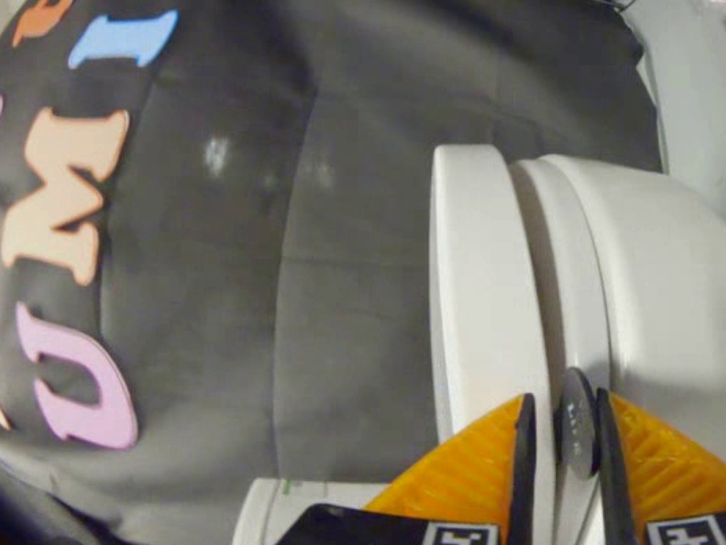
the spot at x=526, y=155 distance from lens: 78.2 cm
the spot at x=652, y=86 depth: 75.1 cm
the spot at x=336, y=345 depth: 75.9 cm
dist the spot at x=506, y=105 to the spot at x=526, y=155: 12.3 cm
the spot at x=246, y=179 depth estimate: 79.6 cm
